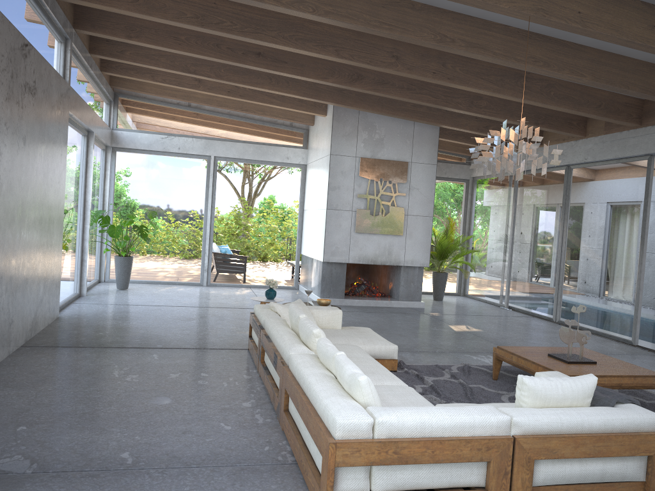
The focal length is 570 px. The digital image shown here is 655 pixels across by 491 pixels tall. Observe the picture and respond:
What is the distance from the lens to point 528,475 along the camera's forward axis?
116 inches

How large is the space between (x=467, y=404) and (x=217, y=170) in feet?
29.3

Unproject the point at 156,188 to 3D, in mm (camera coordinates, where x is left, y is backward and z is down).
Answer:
(3452, -11443, -1155)

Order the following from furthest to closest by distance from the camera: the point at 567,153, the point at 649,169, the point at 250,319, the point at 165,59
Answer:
the point at 567,153
the point at 165,59
the point at 649,169
the point at 250,319

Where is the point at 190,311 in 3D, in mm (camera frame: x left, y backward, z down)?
(2055, -8496, 992)

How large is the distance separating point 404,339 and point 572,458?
442cm

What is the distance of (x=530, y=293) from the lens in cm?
1071

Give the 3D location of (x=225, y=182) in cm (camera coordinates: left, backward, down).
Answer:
(211, -1176, -131)

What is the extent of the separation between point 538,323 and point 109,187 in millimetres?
8410

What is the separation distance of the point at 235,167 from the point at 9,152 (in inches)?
269

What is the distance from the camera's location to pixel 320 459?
2.93 m

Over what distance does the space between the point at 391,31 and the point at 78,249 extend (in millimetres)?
6150

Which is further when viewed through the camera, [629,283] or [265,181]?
[265,181]

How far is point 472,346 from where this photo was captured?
24.0ft

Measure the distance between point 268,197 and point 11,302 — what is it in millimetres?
6994

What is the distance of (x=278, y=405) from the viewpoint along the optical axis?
4.14 metres

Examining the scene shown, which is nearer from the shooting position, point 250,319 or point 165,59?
point 250,319

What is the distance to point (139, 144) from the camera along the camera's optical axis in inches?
443

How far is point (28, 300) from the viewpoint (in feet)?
19.5

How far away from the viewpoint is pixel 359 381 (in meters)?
2.99

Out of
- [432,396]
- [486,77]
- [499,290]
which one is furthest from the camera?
[499,290]

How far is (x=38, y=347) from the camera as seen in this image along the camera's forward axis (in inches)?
227

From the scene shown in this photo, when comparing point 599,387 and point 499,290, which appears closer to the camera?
point 599,387
